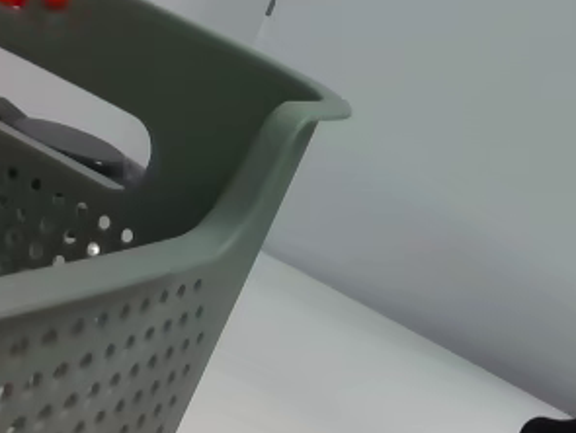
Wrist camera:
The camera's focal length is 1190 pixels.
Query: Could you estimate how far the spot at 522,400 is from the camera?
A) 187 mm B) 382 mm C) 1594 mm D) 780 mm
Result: D)
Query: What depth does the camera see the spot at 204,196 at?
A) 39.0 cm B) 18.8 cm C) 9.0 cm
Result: A)
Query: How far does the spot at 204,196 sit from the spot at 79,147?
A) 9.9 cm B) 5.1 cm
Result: A)
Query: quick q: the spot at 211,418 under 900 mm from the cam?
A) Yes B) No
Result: A)
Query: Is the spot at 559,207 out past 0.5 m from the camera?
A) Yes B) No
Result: A)
